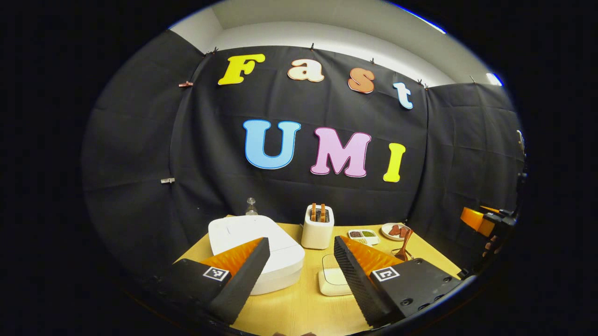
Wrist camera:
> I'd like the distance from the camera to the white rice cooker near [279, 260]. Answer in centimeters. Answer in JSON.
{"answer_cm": 28.0}
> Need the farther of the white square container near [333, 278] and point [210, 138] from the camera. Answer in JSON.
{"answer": "point [210, 138]"}
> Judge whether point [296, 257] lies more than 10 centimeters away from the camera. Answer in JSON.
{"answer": true}
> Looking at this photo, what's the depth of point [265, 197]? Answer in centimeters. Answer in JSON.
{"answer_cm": 83.9}
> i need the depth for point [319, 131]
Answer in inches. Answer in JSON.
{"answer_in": 31.8}
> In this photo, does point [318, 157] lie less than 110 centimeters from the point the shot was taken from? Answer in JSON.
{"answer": true}
